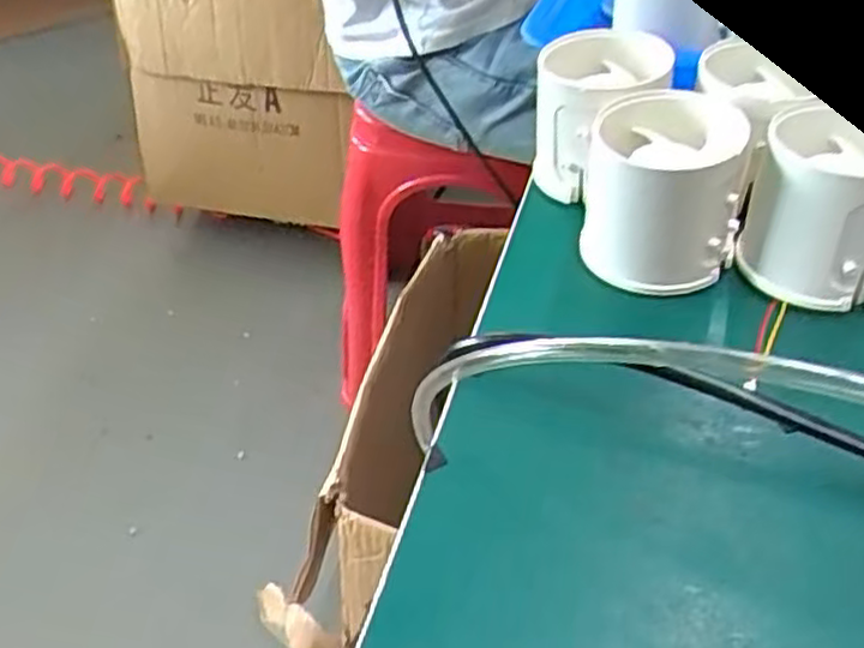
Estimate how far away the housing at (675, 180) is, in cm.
31.4
